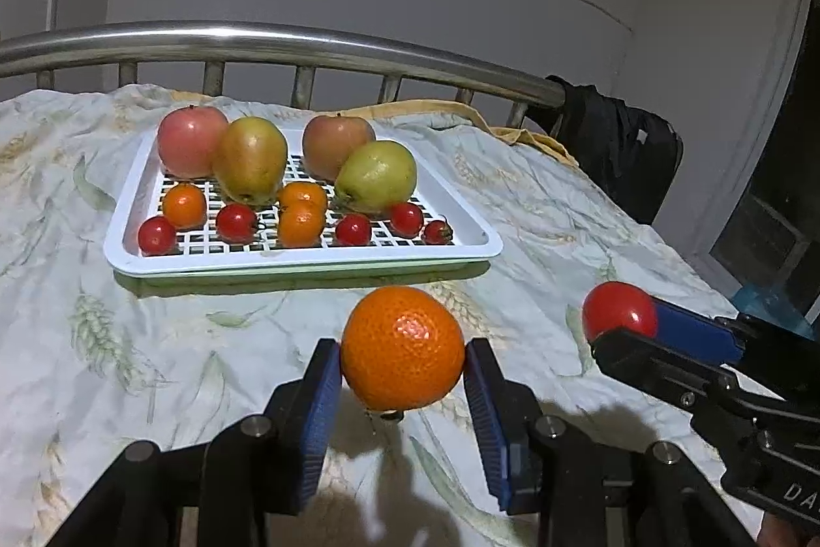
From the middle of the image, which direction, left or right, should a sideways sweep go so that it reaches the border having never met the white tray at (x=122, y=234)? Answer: Right
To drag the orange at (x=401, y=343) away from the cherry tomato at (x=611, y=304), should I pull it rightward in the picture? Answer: No
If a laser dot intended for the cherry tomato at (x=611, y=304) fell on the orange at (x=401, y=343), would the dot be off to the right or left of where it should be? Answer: Left
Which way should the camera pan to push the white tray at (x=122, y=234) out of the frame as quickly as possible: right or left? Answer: Right
